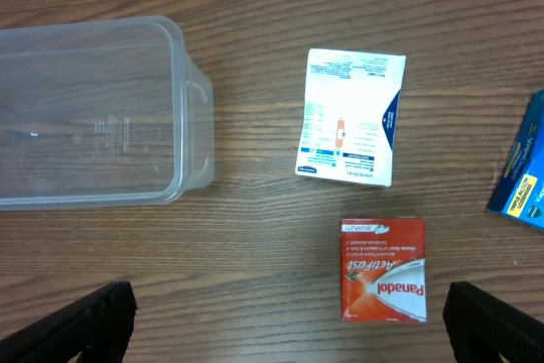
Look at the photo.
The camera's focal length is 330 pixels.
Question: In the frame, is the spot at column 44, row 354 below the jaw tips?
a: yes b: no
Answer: a

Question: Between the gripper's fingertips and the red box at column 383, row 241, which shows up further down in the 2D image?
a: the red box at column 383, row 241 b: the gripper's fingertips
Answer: b

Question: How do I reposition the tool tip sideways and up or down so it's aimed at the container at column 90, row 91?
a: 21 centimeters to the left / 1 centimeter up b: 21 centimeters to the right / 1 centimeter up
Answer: a

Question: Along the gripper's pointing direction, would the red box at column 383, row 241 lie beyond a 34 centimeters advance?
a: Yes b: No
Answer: b

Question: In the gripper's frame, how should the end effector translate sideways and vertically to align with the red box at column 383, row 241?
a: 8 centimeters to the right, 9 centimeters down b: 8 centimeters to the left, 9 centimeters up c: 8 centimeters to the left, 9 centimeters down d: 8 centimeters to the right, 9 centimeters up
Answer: a

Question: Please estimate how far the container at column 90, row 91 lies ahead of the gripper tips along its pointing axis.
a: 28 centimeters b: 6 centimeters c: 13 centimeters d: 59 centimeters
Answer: a

